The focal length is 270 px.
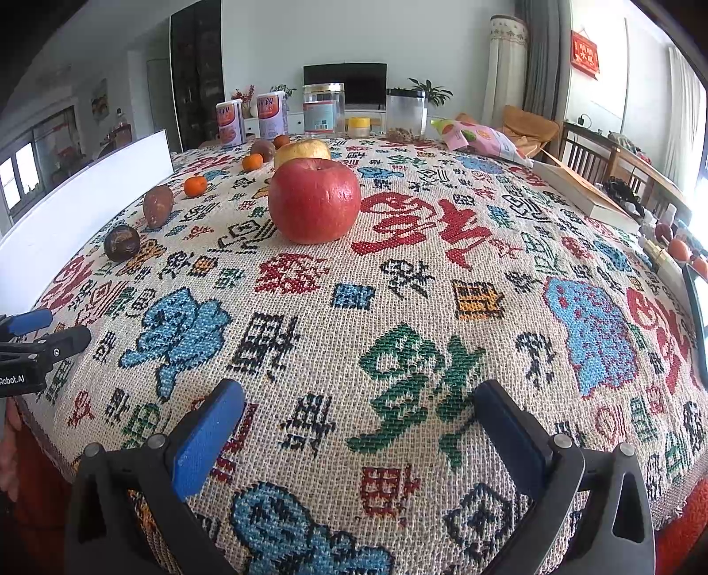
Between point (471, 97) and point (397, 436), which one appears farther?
point (471, 97)

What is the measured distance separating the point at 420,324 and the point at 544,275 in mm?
116

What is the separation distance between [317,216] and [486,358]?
12.6 cm

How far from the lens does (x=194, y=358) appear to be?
0.119m

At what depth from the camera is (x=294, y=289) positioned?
15.5 cm

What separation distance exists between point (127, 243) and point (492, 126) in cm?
285.1

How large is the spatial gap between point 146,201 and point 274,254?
192mm

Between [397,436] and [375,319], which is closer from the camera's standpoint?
[397,436]

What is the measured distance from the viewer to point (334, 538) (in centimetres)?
6.7

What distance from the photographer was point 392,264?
0.568 feet

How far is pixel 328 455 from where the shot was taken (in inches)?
3.56

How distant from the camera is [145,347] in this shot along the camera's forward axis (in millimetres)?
121

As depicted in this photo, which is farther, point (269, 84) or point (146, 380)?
point (269, 84)

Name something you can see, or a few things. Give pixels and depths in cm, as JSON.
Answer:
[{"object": "flat box", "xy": [580, 190], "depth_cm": 28.3}, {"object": "snack bag", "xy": [482, 137], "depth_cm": 40.5}, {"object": "yellow apple", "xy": [302, 151], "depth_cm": 23.9}, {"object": "red apple", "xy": [314, 201], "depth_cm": 15.6}]

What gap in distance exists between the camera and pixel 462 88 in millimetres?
1958

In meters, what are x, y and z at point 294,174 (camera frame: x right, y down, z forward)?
(-0.041, -0.083, 0.156)

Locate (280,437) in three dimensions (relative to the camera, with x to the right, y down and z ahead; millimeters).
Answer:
(-30, 52, 95)

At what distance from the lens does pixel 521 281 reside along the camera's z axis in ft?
0.533
